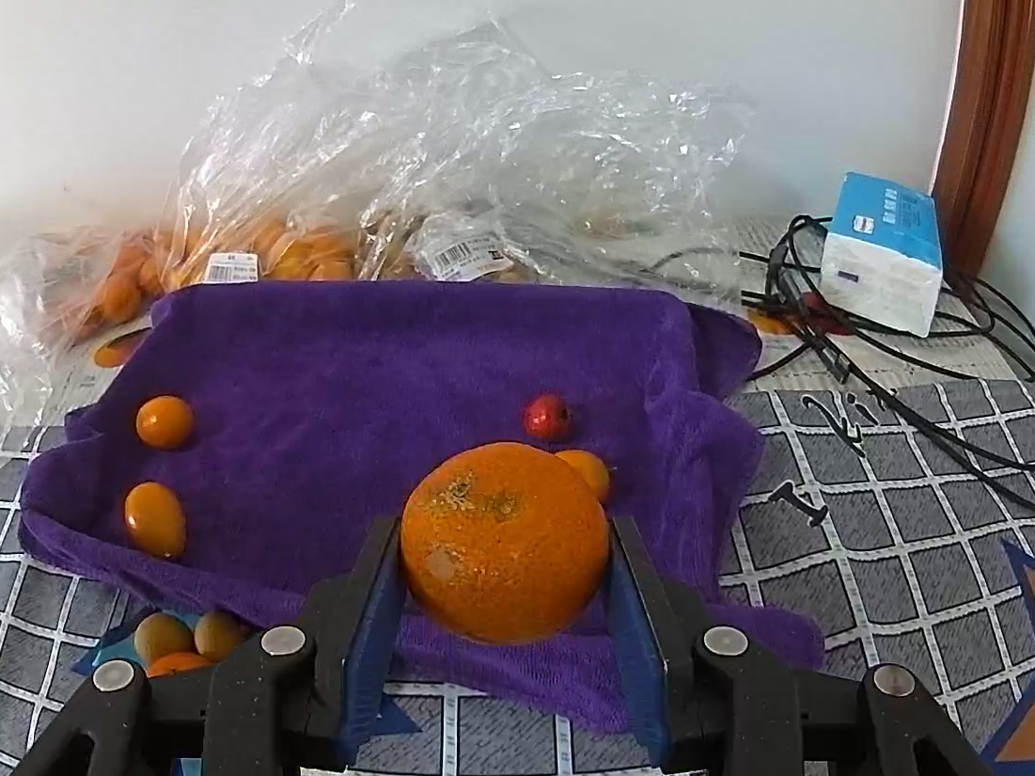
Q: If the photo were mistakenly rotated 180 degrees and then flipped left-to-right, which side of centre would the tissue box near (882, 251) be on, left or right?
(A) right (B) left
A: (A) right
Q: Would someone who claims the tissue box near (882, 251) lies right of the image centre be mistaken?
(A) no (B) yes
A: (A) no
